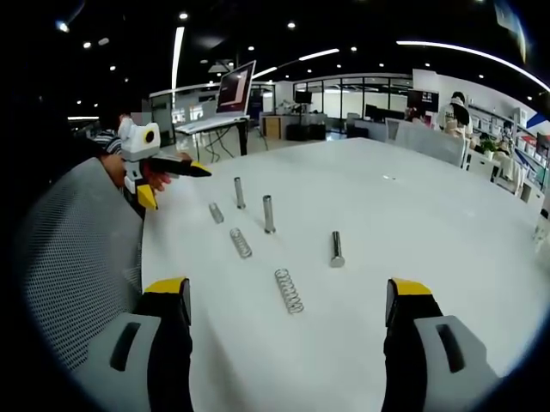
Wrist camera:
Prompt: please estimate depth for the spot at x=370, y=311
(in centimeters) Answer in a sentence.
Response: The depth of the spot at x=370, y=311 is 14.4 cm.

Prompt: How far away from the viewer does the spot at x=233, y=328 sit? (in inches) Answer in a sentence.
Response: The spot at x=233, y=328 is at a depth of 5.4 in.

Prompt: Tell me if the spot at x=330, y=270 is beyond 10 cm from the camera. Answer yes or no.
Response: Yes

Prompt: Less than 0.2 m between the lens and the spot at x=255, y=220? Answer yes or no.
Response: No

